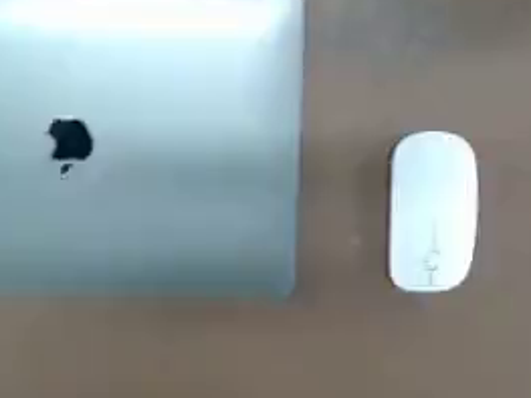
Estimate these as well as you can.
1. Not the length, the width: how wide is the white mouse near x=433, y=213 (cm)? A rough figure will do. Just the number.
6
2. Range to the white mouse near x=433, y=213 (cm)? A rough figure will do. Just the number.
53
